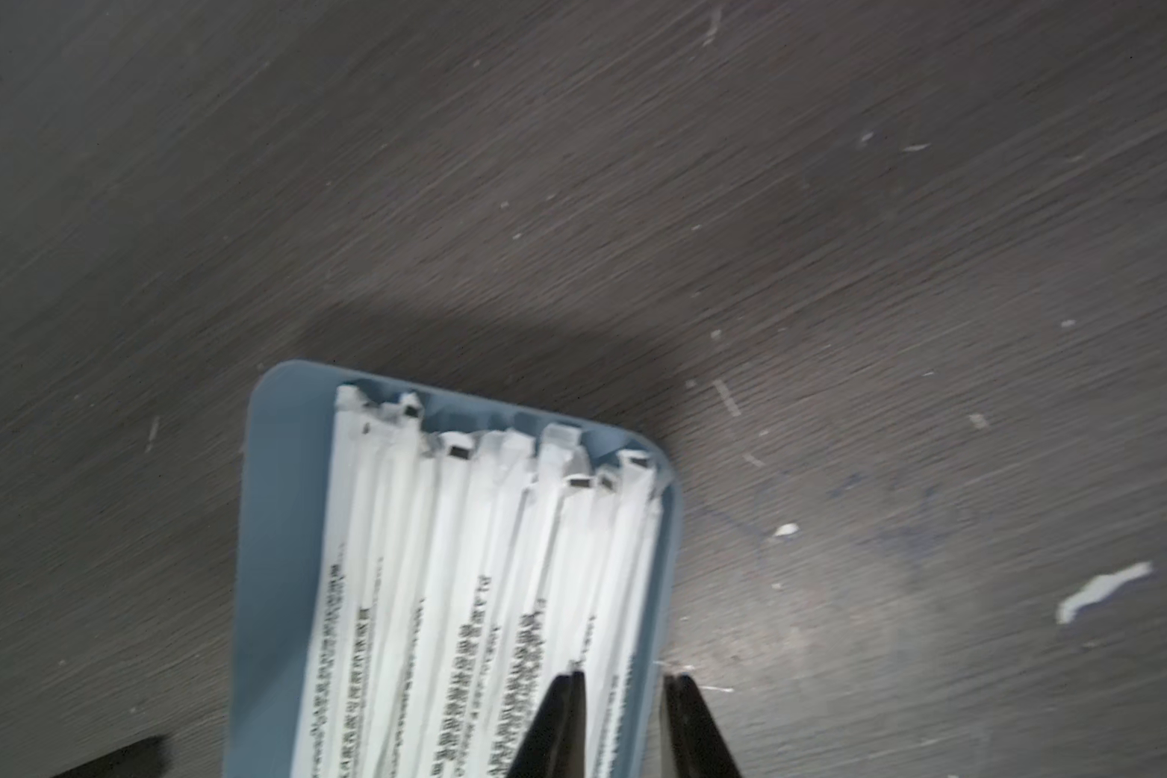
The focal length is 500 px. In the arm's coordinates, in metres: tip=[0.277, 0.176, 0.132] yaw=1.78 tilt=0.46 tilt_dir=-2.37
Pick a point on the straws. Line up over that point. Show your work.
Straws: at (468, 582)
Where the gripper would land: (715, 515)
Gap right in the picture ≈ -0.112 m
Gap up in the picture ≈ -0.035 m
Picture right, in the arm's axes = (cos(yaw), sin(yaw)) = (cos(1.78), sin(1.78)) = (-0.208, 0.978)
Picture up, in the arm's axes = (-sin(yaw), cos(yaw)) = (-0.978, -0.208)
Move = gap right · picture right + gap up · picture up = -0.112 · (-0.208, 0.978) + (-0.035) · (-0.978, -0.208) = (0.058, -0.102) m
Goal = tip + move = (0.277, 0.176) + (0.058, -0.102) = (0.335, 0.074) m
Length of the move = √(0.058² + (-0.102)²) = 0.117 m
Already lined up (within 0.02 m)? 0.117 ≥ 0.02, so no
